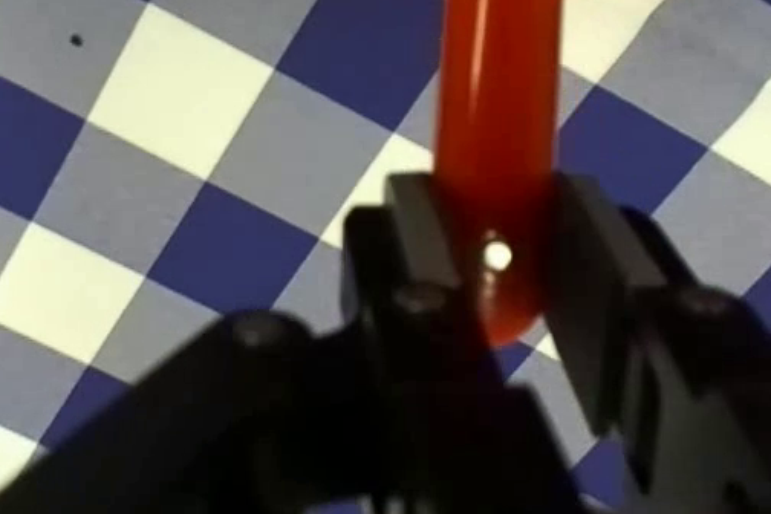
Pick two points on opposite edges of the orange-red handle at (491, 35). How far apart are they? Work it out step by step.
True size ≈ 1.6 cm
Edge pixels: (444, 33), (558, 40)
Apparent size = √((558 − 444)² + (40 − 33)²) = 114 px
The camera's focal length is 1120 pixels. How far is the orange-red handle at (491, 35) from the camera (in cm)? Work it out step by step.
Distance = focal length × true size ÷ apparent size = 1120 × 1.6 ÷ 114 = 15.7 cm
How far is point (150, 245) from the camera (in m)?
0.360
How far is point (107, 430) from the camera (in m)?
0.104
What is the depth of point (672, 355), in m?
0.122
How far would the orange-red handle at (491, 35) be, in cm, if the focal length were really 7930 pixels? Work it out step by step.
Distance = focal length × true size ÷ apparent size = 7930 × 1.6 ÷ 114 = 111.3 cm
